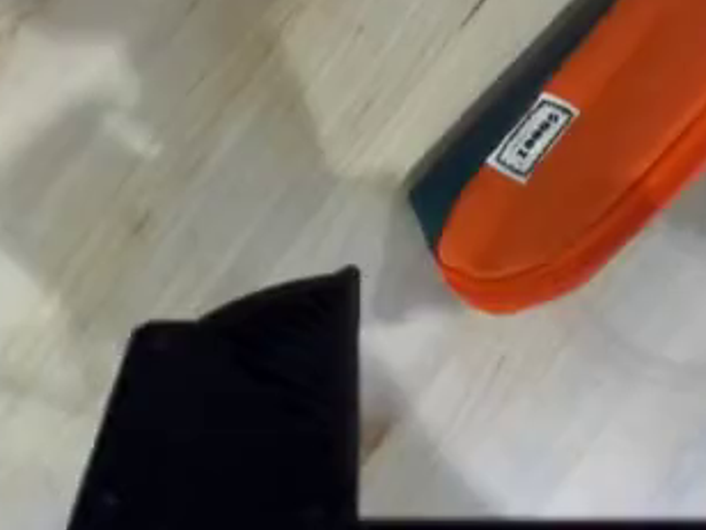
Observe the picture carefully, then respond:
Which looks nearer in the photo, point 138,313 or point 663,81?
point 663,81

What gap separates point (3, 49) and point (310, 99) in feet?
0.395

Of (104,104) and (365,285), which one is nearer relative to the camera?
(104,104)

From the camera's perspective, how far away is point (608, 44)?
322mm

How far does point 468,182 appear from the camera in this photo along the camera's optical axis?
0.339m

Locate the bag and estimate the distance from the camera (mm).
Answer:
(670, 79), 300 mm

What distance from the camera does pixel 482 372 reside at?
392 mm

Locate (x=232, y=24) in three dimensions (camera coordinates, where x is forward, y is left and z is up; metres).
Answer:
(0.335, 0.049, 0.098)

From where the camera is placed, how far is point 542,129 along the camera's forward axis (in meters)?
0.322

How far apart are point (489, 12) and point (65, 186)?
19.4cm

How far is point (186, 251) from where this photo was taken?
34.7 cm

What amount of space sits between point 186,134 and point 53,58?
0.189ft

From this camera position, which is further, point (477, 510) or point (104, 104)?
point (477, 510)

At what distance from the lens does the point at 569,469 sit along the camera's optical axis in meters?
0.414

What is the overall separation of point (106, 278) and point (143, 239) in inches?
0.84

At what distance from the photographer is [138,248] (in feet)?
1.121

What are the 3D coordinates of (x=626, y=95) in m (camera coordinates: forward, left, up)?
(0.307, -0.102, 0.063)

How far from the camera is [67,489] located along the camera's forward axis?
0.352m
